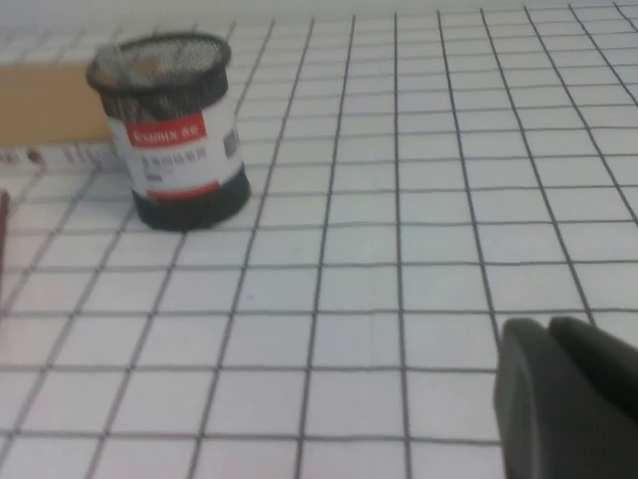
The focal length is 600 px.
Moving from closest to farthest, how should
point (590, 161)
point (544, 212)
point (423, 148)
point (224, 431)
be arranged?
point (224, 431), point (544, 212), point (590, 161), point (423, 148)

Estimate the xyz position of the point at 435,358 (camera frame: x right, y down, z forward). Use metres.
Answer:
(0.058, 0.059, 0.302)

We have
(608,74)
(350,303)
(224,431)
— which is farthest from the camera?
(608,74)

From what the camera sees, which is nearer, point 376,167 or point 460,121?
point 376,167

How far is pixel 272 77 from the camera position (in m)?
0.598

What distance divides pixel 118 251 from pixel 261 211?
98 millimetres

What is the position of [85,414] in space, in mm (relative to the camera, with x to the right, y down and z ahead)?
(-116, 87, 301)

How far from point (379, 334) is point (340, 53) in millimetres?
392

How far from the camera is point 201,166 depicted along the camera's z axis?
0.386 m

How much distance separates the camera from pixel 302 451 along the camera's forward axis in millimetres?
270

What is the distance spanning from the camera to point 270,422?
11.19 inches

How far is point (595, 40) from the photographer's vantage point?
0.590m

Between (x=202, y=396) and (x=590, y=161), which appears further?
(x=590, y=161)

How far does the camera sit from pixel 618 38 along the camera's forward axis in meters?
0.590

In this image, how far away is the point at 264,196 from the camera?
434mm

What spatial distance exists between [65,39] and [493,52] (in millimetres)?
506

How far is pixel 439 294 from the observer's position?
1.107 ft

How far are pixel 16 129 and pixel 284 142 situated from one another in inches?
8.93

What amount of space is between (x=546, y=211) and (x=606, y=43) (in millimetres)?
287

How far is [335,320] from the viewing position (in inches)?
13.01

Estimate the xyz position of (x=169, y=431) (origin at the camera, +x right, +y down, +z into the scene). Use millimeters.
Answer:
(-71, 91, 287)

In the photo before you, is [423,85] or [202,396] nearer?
[202,396]

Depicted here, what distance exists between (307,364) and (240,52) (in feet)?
1.462
